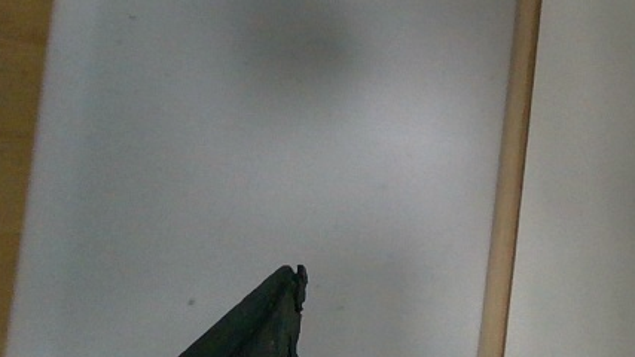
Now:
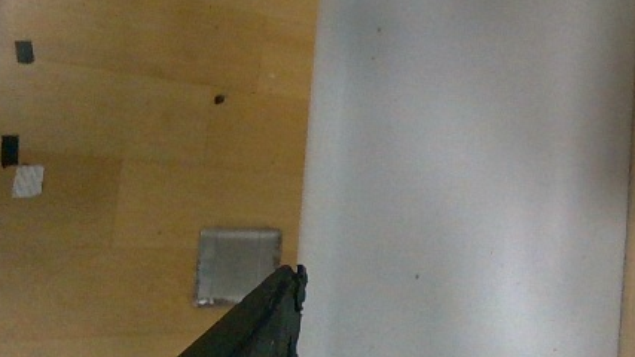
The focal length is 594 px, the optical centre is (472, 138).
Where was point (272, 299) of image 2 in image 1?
on the gripper
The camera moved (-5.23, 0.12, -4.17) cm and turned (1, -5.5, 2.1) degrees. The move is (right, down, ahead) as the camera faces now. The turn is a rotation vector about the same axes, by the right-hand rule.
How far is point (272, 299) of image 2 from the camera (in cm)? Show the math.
Match in image 1: it moves with the camera, so can't triangulate
Depth: about 8.8 cm
